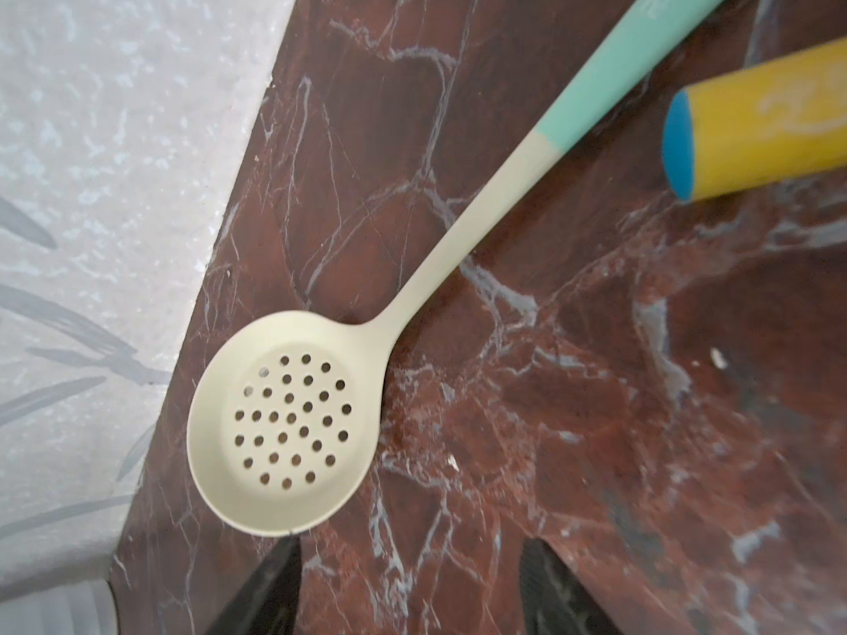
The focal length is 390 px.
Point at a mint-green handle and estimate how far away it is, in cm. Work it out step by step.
Pixel: (664, 15)
Endpoints: (608, 34), (647, 74)
Size in the image = √((647 − 608)² + (74 − 34)²) = 56 px
Physical size ≈ 1.7 cm
Distance = focal length × physical size ÷ size in the image = 390 × 1.7 ÷ 56 = 11.8 cm
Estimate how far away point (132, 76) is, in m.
0.237
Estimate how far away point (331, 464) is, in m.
0.200
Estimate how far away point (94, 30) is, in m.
0.216
